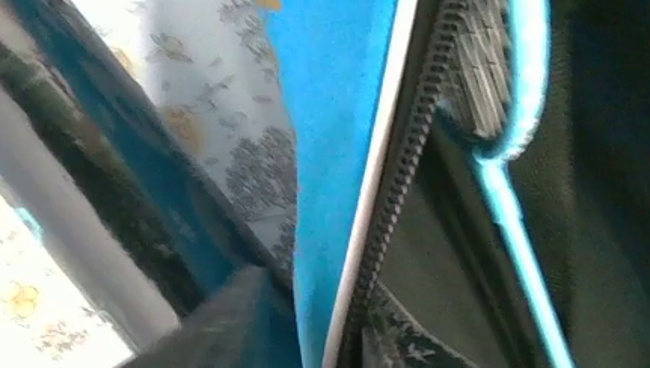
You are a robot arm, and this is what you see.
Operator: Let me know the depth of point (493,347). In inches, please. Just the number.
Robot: 10.9
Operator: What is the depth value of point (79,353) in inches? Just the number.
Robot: 10.7
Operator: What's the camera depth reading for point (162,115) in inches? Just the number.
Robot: 11.4
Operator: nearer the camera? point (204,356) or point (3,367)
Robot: point (204,356)
